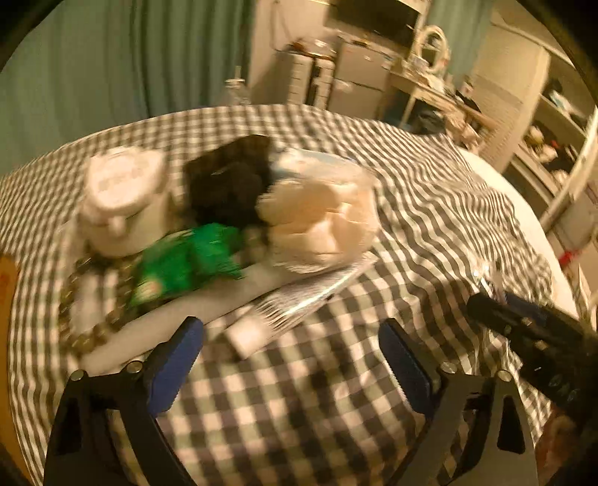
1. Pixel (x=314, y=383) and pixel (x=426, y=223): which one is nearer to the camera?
Pixel (x=314, y=383)
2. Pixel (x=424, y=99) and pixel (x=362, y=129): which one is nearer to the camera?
Pixel (x=362, y=129)
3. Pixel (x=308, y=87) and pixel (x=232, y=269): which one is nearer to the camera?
Pixel (x=232, y=269)
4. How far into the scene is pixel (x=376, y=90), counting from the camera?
1217 mm
